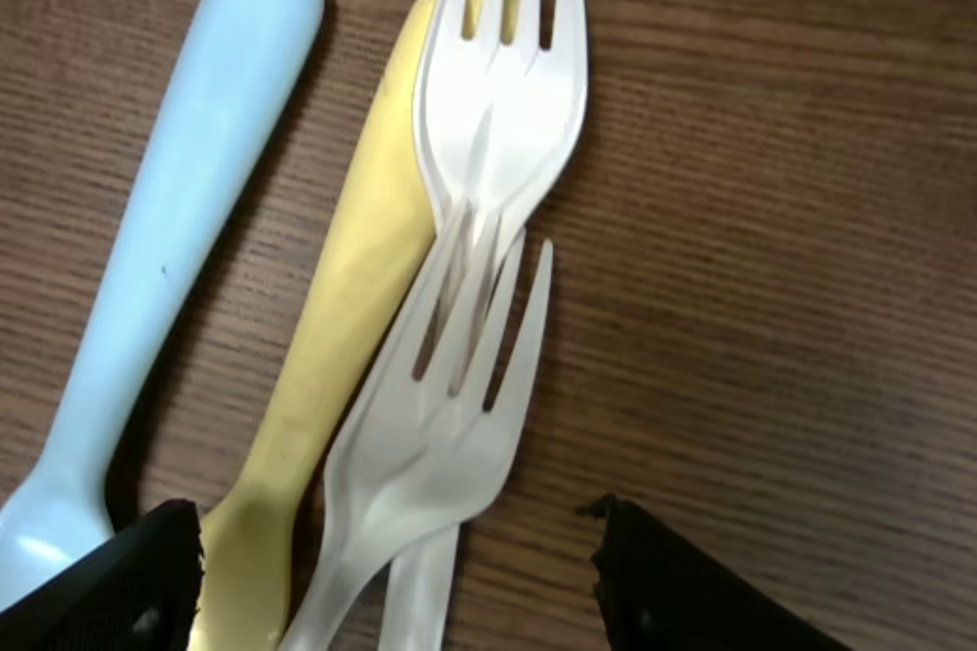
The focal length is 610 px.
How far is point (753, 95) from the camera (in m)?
0.112
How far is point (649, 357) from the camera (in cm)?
11.2
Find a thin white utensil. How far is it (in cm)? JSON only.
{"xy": [502, 93], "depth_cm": 10.3}
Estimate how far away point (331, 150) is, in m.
0.116
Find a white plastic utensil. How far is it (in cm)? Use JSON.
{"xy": [423, 453], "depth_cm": 10.9}
